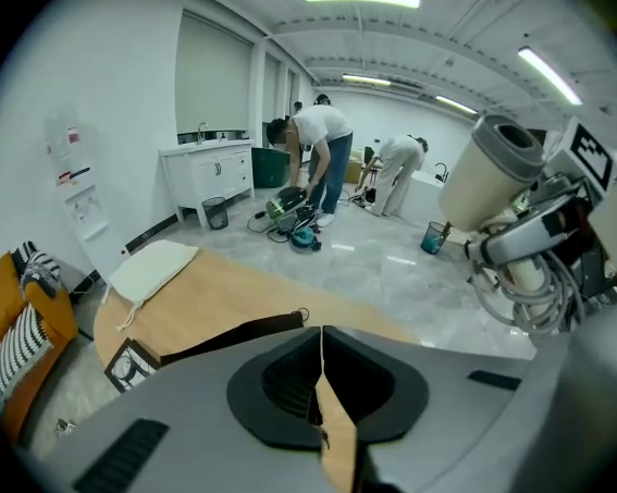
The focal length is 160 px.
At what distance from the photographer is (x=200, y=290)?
42.5 cm

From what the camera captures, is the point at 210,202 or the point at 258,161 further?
the point at 258,161

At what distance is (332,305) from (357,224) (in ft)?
4.806

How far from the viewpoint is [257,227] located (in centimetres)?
157.4

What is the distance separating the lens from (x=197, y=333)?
0.323m

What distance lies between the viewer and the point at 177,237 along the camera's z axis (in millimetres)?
1377

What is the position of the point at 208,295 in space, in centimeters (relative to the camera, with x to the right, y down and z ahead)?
(-27.9, 13.4, 41.2)

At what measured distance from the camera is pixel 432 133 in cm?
319.7

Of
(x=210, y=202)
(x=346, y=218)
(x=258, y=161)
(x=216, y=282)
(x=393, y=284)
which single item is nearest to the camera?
(x=216, y=282)

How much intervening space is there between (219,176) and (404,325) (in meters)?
2.021

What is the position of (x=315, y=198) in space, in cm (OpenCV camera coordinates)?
(6.9, -53.7, 179.7)

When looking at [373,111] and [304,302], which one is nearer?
[304,302]

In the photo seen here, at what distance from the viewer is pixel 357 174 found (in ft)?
10.222

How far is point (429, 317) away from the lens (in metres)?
0.830

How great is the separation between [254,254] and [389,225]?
149.1cm

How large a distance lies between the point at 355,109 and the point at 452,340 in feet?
16.944

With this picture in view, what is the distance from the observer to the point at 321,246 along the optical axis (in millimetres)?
1385

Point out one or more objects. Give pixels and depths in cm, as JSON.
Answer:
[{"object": "bag", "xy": [232, 334], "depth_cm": 32.8}]
